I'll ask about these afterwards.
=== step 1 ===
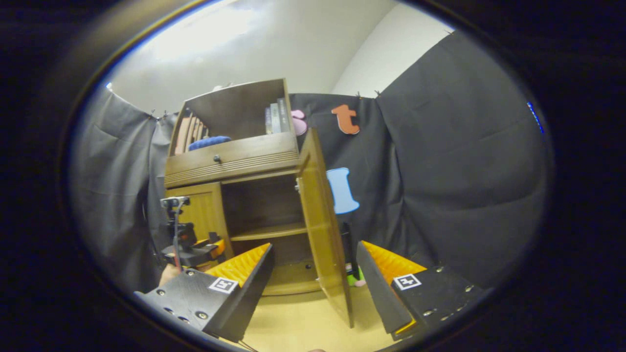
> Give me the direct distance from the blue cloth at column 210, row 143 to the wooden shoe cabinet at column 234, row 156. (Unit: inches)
5.9 in
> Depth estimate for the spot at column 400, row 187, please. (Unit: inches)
38.7 in
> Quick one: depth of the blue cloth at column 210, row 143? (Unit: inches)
19.3 in
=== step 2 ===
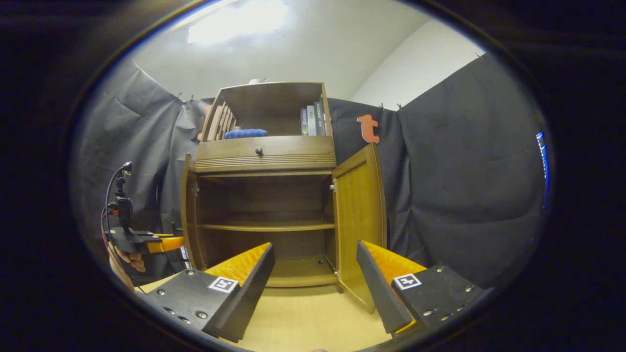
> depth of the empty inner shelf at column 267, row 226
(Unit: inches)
21.7 in
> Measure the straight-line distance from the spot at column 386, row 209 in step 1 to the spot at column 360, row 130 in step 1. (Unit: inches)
25.3 in
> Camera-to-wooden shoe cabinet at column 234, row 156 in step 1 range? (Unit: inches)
18.8 in
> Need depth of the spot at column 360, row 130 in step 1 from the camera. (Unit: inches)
41.1 in
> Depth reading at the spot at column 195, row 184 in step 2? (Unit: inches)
17.9 in
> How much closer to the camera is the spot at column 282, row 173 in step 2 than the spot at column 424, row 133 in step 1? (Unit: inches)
9.6 in
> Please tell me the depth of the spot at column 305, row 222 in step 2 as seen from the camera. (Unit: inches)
27.2 in
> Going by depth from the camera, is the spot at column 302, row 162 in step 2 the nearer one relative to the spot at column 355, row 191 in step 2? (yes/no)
No
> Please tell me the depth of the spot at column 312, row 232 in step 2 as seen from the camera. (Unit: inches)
35.2 in
